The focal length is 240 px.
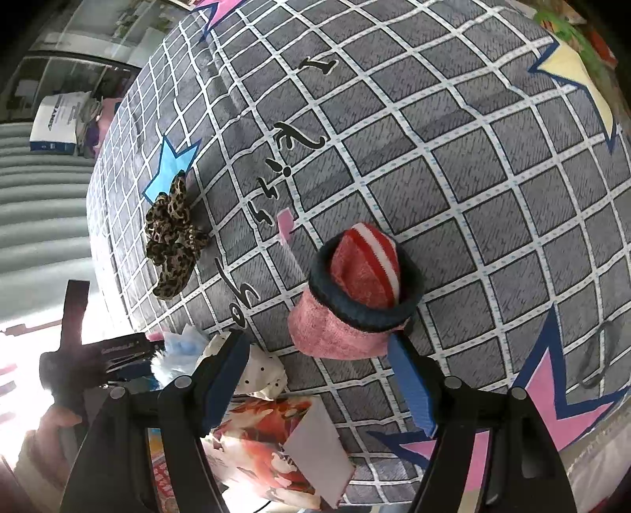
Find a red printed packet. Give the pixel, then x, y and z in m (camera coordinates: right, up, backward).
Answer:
(268, 446), at (-0.032, -0.113, -0.124)

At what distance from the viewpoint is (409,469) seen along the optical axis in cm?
14.3

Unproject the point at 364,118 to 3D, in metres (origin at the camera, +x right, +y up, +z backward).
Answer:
(0.029, 0.096, -0.132)

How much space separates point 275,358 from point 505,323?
16.7 centimetres

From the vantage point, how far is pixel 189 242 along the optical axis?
180mm

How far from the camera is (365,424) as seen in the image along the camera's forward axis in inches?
6.32

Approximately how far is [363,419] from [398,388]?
0.139ft

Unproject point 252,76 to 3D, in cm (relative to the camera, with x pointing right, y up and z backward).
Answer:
(-5.8, 17.1, -15.9)

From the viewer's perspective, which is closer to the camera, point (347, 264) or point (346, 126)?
point (347, 264)

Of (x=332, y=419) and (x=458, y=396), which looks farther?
(x=332, y=419)

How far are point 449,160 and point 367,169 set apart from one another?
5.0 cm

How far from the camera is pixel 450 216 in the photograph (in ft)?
0.40

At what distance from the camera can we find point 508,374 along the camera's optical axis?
113 mm

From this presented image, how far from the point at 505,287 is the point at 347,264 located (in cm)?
9.8

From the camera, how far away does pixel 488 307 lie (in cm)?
11.8

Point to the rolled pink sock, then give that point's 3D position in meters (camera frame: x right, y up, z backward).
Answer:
[357, 296], at (0.018, -0.012, -0.108)

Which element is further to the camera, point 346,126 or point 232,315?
point 232,315

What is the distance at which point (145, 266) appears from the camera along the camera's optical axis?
262 mm

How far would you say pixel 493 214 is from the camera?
0.11m
